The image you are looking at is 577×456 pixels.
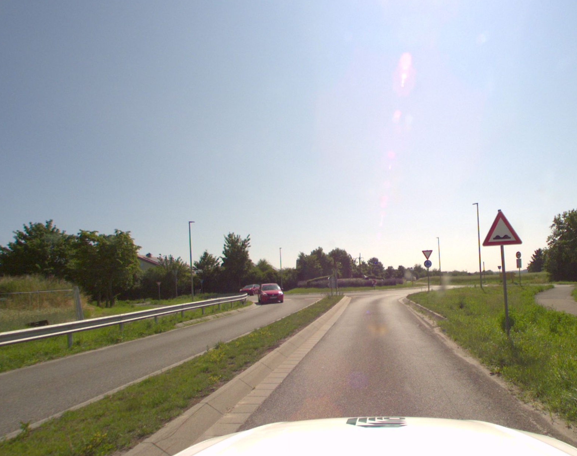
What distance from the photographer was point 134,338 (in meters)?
11.3

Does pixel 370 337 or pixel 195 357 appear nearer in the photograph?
pixel 195 357

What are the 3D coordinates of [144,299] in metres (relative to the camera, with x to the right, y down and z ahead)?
(-23.29, 12.32, 66.71)

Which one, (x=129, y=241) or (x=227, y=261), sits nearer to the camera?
(x=129, y=241)

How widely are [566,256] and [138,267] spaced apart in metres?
60.1

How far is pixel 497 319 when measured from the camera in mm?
7537

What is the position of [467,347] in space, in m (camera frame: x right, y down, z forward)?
(3.28, 2.15, 5.90)

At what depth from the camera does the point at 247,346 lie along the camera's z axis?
250 inches

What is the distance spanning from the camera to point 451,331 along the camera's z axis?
311 inches

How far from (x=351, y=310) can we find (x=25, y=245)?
47.0m

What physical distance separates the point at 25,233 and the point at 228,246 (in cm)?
2723

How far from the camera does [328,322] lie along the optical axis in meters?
11.4

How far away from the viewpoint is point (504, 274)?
4245cm

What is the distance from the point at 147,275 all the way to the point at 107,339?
196 ft

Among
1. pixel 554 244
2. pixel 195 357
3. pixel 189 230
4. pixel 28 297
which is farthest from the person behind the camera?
pixel 554 244

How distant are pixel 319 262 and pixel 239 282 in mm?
19015

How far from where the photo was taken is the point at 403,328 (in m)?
8.94

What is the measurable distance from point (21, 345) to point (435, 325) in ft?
38.5

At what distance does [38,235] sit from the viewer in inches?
1975

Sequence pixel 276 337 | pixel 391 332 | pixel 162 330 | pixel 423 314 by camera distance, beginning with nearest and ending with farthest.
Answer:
pixel 276 337 < pixel 391 332 < pixel 423 314 < pixel 162 330

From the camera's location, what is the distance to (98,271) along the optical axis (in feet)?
130

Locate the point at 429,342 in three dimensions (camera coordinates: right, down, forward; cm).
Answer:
(283, 225, 663)

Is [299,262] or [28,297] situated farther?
[299,262]
